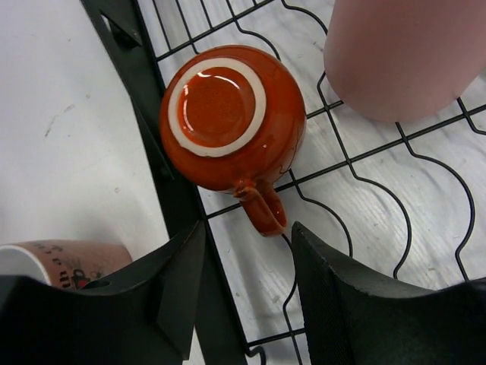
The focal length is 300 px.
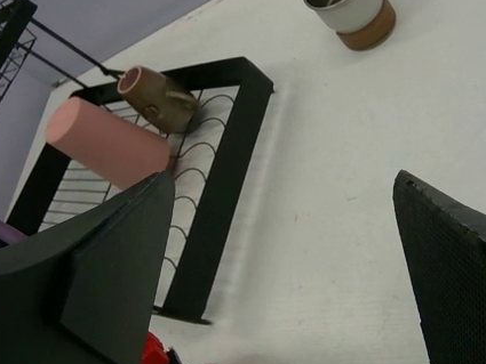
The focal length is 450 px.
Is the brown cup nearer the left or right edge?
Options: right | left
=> left
